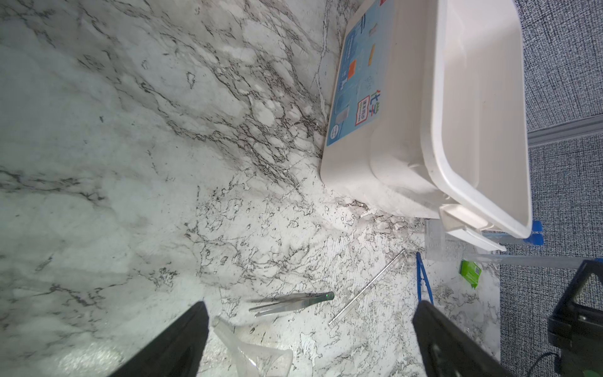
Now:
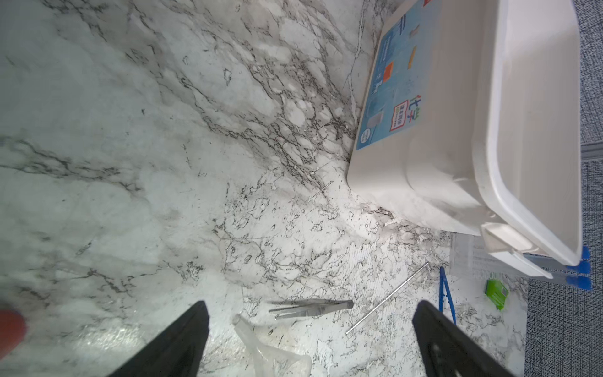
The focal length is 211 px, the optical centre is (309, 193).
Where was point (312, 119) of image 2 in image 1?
[281, 118]
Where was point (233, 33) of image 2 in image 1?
[194, 36]
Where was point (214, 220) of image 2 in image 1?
[186, 224]
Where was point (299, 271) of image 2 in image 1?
[277, 268]
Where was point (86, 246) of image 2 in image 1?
[47, 261]
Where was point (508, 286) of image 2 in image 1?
[481, 265]
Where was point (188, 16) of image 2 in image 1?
[144, 19]
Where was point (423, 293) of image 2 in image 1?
[402, 279]
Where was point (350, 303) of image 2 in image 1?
[331, 294]
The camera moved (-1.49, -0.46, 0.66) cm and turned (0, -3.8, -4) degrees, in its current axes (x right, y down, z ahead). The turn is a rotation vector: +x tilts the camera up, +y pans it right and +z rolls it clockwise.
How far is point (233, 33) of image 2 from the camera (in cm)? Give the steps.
Match in image 1: (194, 36)
Lens distortion: small, but non-square pixels can throw off triangulation
Depth ≈ 22.6 cm
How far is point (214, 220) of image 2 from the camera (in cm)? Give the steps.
Match in image 1: (186, 224)
Lens distortion: small
With the camera's turn undone = (186, 224) rotated by (0, 3.8, 4) degrees = (202, 215)
Disparity in x = 202 - 214 = -12 px
Pixels from centre = 202 - 309 = -107 px
Depth = (focal length × move right - pixels from centre × move ahead) / disparity = (211 × (-1.49) - (-107) × 0.66) / (-12) = (-314.39 - (-70.62)) / (-12) = -243.77 / (-12) = 20.3 cm
